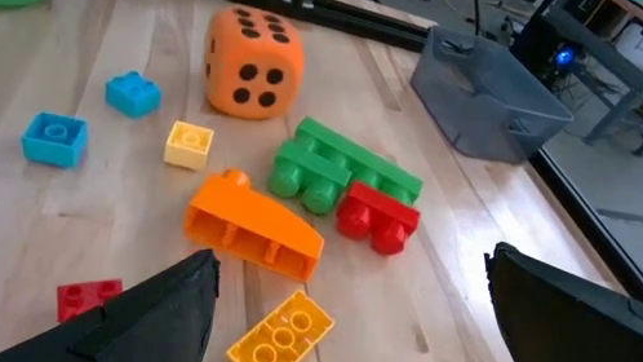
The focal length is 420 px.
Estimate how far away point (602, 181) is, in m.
2.787
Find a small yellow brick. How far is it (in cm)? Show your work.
Pixel: (190, 137)
Edges: (166, 140), (208, 150)
Apparent size = sqrt((208 - 166)**2 + (150 - 140)**2) = 43 px
True size ~ 3.2 cm
Distance from the camera = focal length * true size / apparent size = 420 * 3.2 / 43 = 31.3 cm
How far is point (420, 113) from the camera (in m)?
0.560
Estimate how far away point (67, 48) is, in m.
0.397
